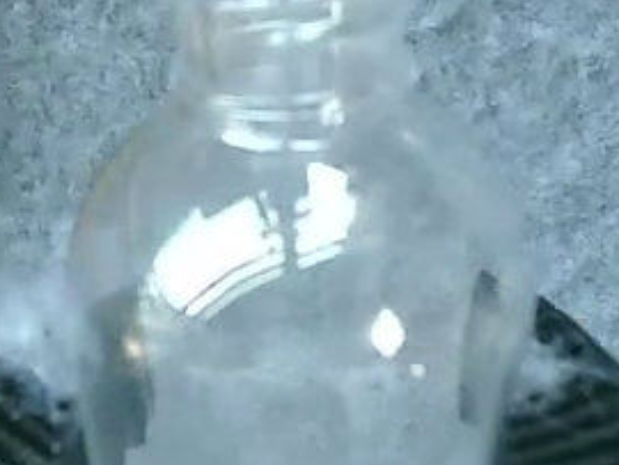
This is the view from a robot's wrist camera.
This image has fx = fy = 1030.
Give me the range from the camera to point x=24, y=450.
approximately 103 mm
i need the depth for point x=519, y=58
approximately 238 mm
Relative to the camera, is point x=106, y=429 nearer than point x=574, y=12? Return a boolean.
true
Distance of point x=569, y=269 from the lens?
approximately 251 mm
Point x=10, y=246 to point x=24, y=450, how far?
approximately 162 mm
